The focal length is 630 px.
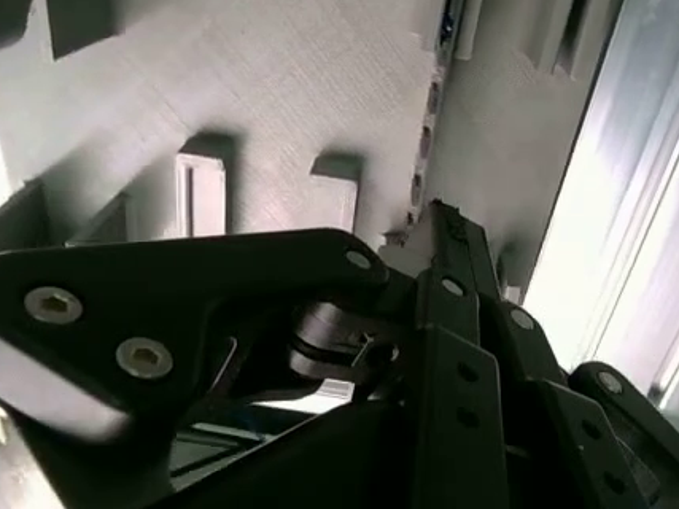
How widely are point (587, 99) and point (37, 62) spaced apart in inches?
7.51

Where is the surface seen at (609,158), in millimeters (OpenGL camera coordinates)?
(100, 36, -225)

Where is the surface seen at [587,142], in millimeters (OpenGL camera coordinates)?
(90, 41, -223)

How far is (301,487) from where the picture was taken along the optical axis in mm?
72

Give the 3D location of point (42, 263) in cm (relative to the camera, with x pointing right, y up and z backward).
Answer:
(-3.8, -0.1, -8.6)

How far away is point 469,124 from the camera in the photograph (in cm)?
22.1

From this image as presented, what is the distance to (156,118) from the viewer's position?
0.23m

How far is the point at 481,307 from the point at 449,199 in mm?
110

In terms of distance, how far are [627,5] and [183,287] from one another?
18.1cm

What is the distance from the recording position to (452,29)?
0.596 ft

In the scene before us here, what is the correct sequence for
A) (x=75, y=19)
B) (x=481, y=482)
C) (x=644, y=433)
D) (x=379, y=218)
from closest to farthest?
(x=481, y=482) < (x=644, y=433) < (x=75, y=19) < (x=379, y=218)

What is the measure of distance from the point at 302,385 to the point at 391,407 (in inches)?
1.05

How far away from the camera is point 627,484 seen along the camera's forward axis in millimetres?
82

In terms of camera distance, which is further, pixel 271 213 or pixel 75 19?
pixel 271 213

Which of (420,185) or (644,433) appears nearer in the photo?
(644,433)

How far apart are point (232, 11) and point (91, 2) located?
42mm

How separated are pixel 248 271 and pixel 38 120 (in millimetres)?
175

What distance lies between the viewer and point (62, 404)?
0.242ft

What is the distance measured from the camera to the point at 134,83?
22.8 centimetres

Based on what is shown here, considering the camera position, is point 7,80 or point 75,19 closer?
point 75,19

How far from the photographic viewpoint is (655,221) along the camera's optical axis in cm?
23.5

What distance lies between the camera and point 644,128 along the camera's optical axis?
21.8 cm

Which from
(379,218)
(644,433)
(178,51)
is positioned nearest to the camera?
(644,433)
